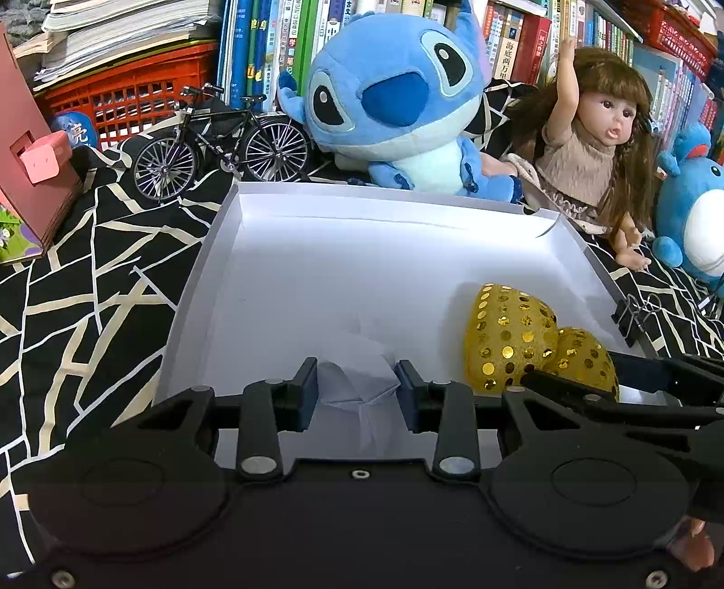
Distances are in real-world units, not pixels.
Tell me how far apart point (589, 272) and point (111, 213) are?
0.446 meters

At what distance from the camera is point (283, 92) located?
0.276 m

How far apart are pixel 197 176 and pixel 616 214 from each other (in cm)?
46.6

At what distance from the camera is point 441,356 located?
0.192m

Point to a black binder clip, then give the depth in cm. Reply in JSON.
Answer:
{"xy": [631, 317], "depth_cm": 19.6}

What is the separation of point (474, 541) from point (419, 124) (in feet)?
0.798

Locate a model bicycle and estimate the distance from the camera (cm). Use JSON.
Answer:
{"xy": [217, 140], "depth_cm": 28.2}

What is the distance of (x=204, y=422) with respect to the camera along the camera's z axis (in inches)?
2.87

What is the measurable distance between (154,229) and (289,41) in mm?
223

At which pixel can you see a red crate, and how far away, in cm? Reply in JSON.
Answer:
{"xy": [131, 90], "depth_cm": 24.1}

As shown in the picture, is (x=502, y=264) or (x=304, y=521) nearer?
(x=304, y=521)

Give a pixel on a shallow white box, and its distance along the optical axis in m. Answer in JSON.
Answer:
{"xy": [203, 253], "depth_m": 0.186}

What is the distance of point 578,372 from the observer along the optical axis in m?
0.151

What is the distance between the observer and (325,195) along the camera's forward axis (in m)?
0.258

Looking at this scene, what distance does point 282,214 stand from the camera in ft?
0.858

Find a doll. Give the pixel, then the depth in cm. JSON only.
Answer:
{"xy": [588, 136], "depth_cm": 27.5}

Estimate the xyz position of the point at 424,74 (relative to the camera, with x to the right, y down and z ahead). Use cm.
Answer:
(4.5, -14.5, 19.6)

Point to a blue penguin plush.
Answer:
[697,203]

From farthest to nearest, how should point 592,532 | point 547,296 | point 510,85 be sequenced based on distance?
point 510,85 > point 547,296 > point 592,532

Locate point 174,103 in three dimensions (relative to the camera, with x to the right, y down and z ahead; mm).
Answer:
(-182, -181, 262)

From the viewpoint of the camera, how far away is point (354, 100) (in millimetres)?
211

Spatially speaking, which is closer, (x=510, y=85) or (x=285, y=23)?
(x=285, y=23)

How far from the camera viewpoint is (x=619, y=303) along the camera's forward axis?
0.210 m
